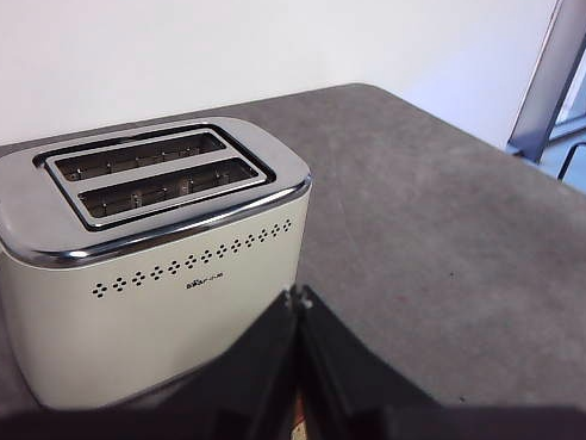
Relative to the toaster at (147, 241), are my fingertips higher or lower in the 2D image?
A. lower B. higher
A.
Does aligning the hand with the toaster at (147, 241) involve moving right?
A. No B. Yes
A.
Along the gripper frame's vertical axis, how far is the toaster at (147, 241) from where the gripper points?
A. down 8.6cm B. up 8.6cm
A.
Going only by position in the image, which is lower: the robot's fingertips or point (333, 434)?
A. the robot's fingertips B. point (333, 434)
B.
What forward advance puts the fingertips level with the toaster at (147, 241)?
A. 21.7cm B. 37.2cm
A.
